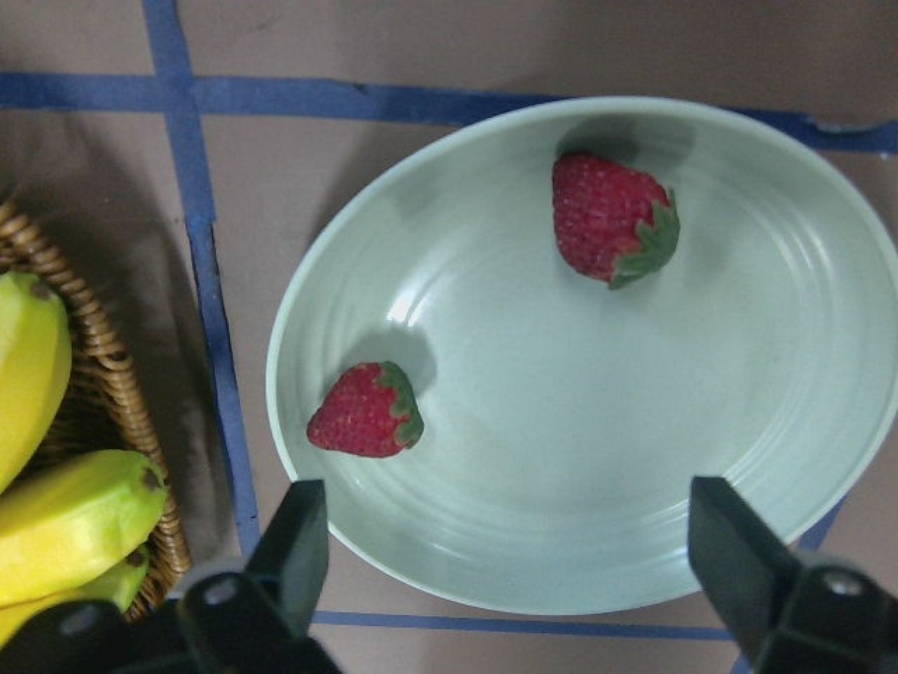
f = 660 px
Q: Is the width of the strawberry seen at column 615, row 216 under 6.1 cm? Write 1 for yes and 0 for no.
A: 1
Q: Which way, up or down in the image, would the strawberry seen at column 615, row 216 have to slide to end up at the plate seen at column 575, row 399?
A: down
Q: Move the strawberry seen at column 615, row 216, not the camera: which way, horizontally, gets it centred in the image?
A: left
